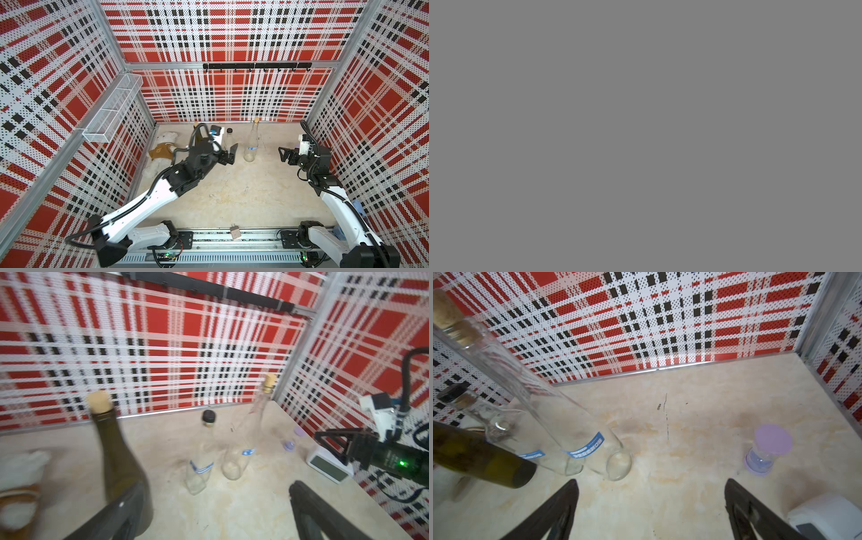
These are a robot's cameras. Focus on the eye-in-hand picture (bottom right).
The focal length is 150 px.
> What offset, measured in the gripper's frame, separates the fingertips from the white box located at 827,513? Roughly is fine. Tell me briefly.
I'd say 21 centimeters to the right, 10 centimeters down and 4 centimeters forward.
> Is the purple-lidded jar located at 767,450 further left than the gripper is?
no
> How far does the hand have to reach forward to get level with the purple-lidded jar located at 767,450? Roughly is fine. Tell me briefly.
It's 10 centimeters.
